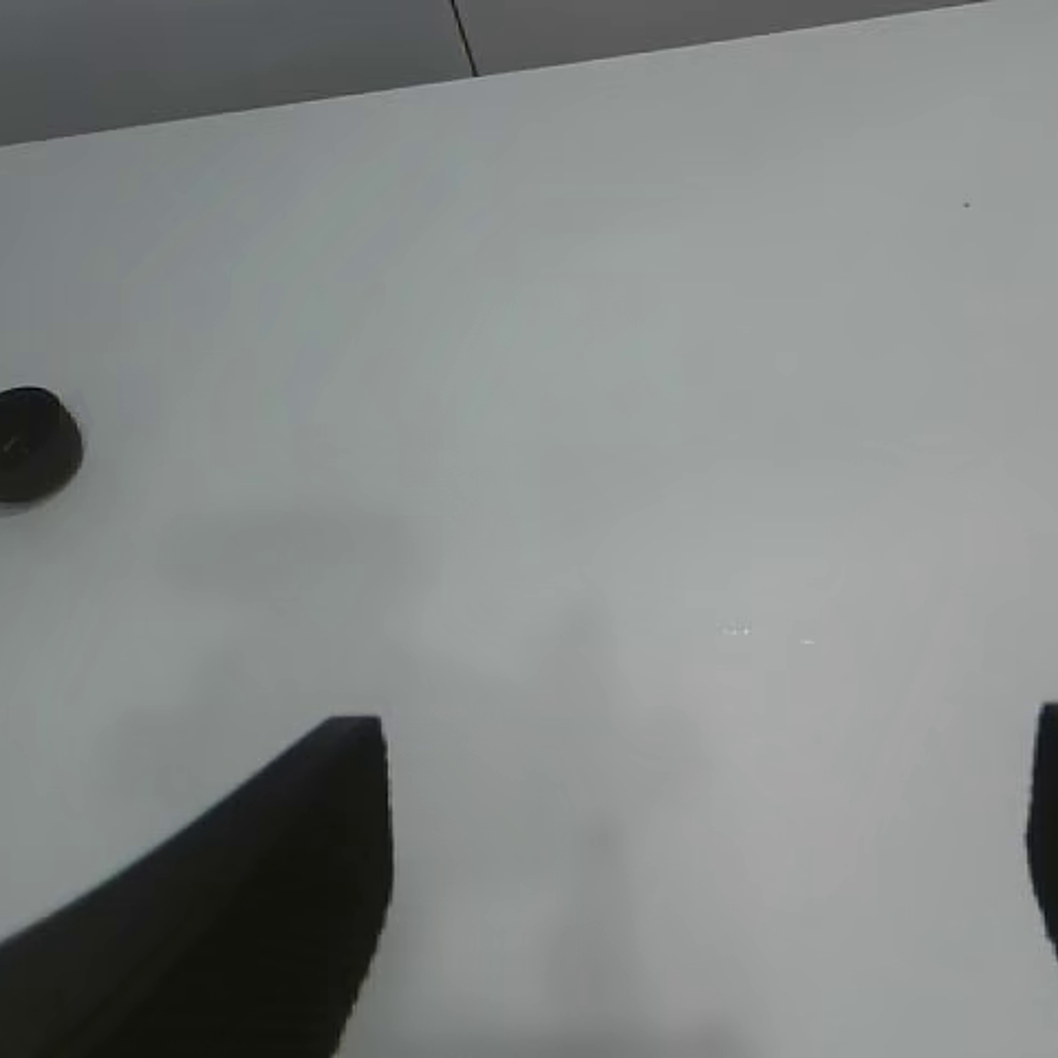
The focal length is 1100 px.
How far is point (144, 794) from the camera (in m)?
0.37
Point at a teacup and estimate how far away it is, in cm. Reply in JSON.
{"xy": [20, 441], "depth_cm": 44.5}
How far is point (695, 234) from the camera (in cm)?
50.7
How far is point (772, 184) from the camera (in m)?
0.52
